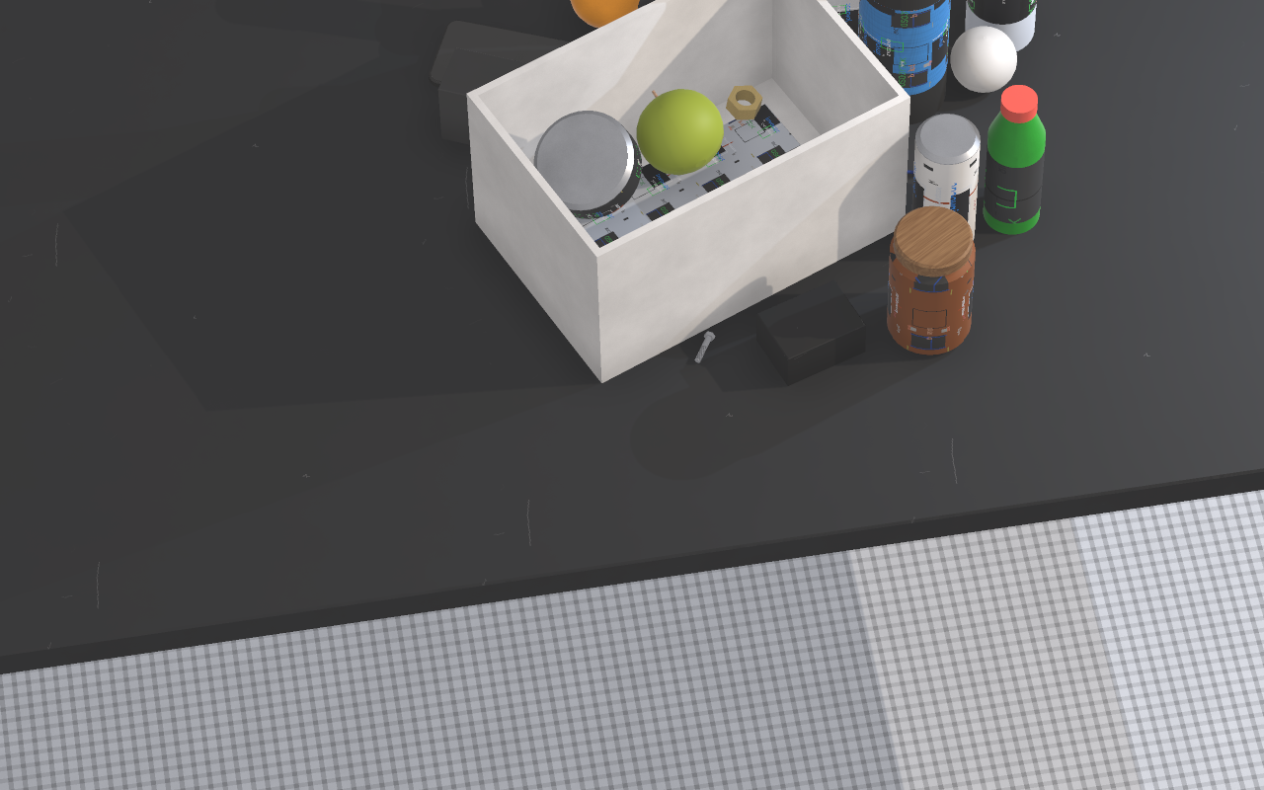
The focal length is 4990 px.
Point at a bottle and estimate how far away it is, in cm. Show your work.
Pixel: (1014, 163)
Edge pixels: (987, 157), (1043, 161)
Size in the image = sqrt((1043 - 987)^2 + (161 - 157)^2) = 56 px
Physical size: about 4.6 cm
Distance from the camera = focal length * physical size / size in the image = 4990 * 4.6 / 56 = 409.9 cm
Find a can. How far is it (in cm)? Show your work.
Pixel: (590, 163)
Edge pixels: (557, 119), (624, 203)
Size in the image = sqrt((624 - 557)^2 + (203 - 119)^2) = 107 px
Physical size: about 8.9 cm
Distance from the camera = focal length * physical size / size in the image = 4990 * 8.9 / 107 = 415.1 cm
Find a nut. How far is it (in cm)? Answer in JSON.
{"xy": [747, 96], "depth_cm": 416.1}
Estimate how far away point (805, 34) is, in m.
4.164
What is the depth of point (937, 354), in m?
4.097
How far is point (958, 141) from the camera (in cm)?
406.4
